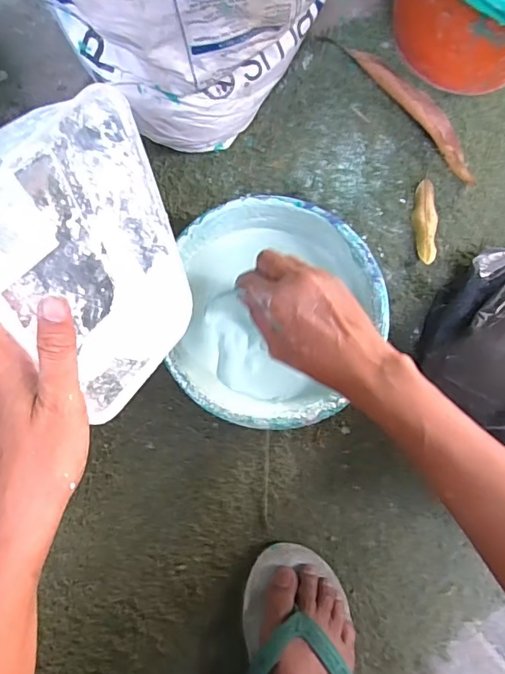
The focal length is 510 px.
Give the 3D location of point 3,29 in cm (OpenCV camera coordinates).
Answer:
(-24.3, -30.1, 49.7)

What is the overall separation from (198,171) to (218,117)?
0.196 feet

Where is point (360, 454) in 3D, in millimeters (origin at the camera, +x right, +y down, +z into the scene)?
(109, 119, 511)

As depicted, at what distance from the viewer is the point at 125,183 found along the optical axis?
0.302 m

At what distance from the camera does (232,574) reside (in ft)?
1.560

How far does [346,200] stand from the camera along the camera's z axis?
1.723ft

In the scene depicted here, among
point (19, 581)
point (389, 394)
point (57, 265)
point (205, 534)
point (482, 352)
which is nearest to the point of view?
point (19, 581)

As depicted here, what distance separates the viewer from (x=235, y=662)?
46.9cm

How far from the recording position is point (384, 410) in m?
0.337

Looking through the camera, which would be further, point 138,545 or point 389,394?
point 138,545

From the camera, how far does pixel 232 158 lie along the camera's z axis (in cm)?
51.1

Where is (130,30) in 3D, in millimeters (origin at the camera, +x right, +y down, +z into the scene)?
(-82, -207, 344)

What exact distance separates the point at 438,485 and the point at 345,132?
0.374 metres

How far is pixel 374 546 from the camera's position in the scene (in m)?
0.497

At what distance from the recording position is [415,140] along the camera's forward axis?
537mm

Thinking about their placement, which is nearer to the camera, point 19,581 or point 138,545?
point 19,581

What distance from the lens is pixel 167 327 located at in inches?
13.93

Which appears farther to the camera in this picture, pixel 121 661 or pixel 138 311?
pixel 121 661

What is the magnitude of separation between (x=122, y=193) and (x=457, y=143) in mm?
372

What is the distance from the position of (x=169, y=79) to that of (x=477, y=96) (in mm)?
339

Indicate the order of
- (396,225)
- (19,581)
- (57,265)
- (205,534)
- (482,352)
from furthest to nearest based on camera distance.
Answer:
(396,225) → (205,534) → (482,352) → (57,265) → (19,581)

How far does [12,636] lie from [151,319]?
195 millimetres

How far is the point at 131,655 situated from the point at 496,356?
422mm
